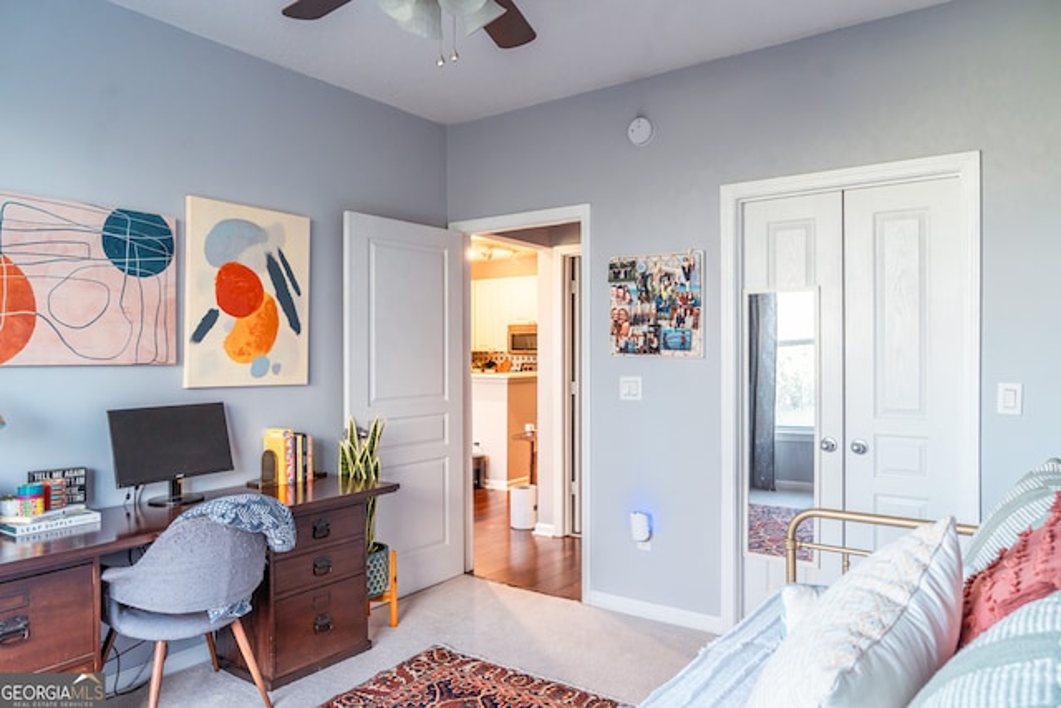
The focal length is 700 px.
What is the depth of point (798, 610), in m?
1.535
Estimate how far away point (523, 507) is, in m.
5.543
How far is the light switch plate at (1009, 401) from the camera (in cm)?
276.0
